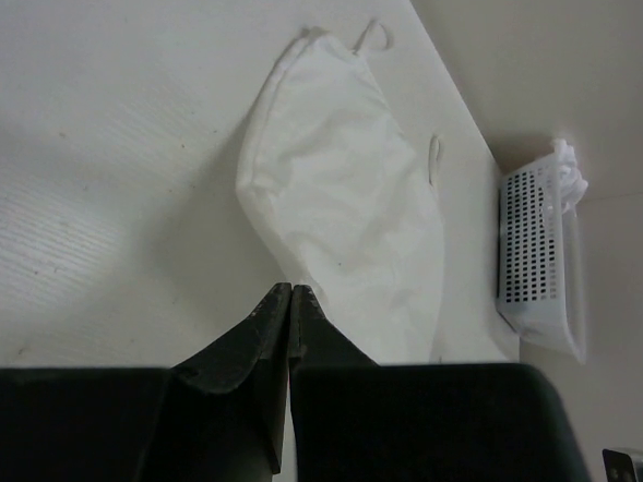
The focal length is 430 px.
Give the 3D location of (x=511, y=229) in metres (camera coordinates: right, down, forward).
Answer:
(0.331, -0.020, 0.754)

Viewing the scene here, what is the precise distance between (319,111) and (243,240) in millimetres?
147

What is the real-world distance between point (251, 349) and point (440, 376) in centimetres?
5.9

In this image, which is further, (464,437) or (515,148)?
(515,148)

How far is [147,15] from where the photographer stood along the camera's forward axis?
0.777ft

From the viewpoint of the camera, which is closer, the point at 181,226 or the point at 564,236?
the point at 181,226

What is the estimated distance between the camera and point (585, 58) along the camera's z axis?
0.63m

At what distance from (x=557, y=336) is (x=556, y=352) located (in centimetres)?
19.5

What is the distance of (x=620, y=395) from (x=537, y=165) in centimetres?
42.8

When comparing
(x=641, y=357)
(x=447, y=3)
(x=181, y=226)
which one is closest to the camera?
(x=181, y=226)

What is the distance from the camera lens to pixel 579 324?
0.83m

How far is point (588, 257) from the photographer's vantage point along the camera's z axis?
886mm

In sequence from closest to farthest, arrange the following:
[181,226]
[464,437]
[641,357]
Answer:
[464,437] < [181,226] < [641,357]

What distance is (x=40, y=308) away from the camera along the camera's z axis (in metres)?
0.18

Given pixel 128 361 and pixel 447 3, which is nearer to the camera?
pixel 128 361

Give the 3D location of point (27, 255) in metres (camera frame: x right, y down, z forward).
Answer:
(-0.126, 0.006, 0.176)

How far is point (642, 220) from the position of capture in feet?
2.81

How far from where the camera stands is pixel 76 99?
0.20 metres

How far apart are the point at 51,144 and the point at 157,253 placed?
0.07 m

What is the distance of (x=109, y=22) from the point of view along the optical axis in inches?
8.58

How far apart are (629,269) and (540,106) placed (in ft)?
1.24

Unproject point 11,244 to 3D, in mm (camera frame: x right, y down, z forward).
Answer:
(-130, 2, 172)

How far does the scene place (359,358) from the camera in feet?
0.27
